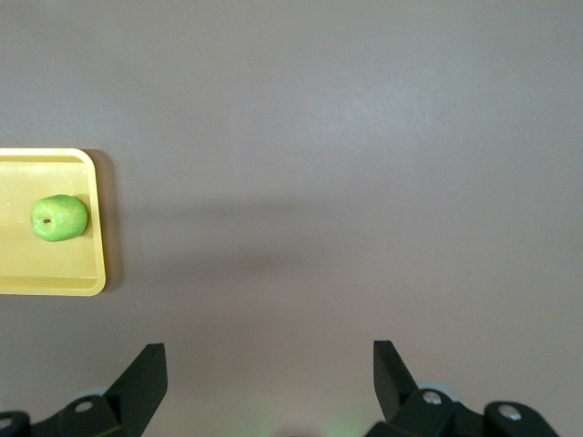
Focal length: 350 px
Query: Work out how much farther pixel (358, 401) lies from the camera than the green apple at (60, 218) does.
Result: 0.104 m.
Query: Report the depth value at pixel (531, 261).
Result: 0.598 m.
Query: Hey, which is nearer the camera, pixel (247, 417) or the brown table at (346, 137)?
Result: The brown table at (346, 137).
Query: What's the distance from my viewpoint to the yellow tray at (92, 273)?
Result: 0.654 m.
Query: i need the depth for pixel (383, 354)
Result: 0.136 m.
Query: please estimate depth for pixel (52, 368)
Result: 0.702 m.
